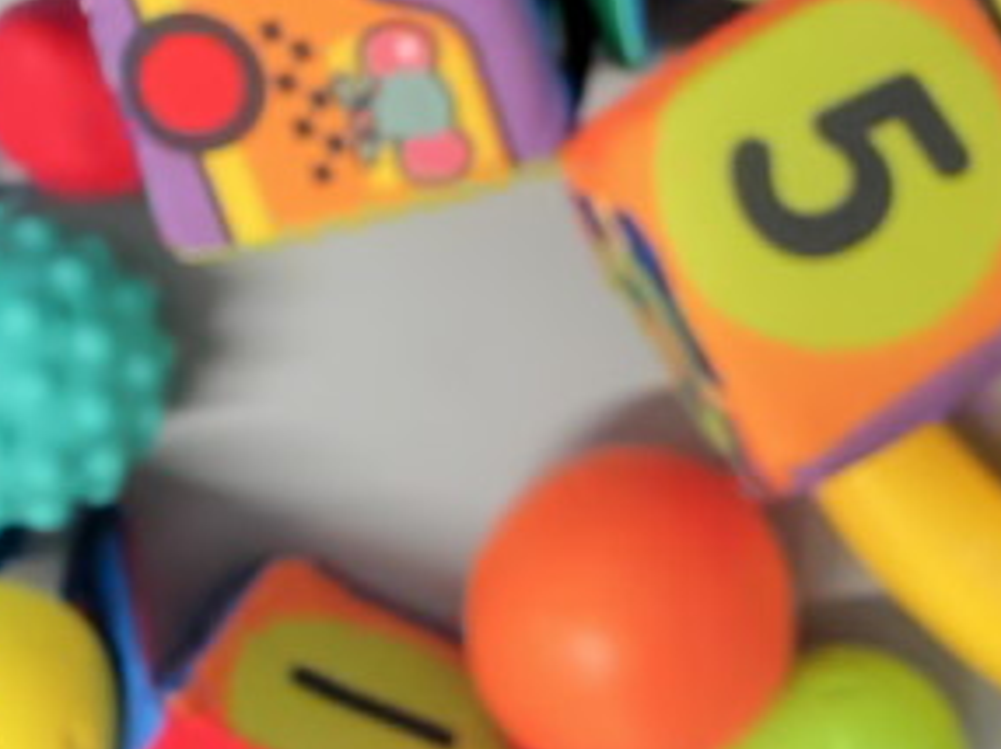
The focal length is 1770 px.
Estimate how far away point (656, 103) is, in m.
0.309
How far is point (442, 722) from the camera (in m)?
0.393
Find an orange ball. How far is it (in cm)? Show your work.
Pixel: (631, 582)
Edge pixels: (522, 498), (736, 734)
Size in the image = √((736 - 522)² + (734 - 498)²) = 319 px
True size ≈ 6.6 cm
Depth = focal length · true size / size in the image = 1770 · 6.6 / 319 = 36.6 cm
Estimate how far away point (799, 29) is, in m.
0.312
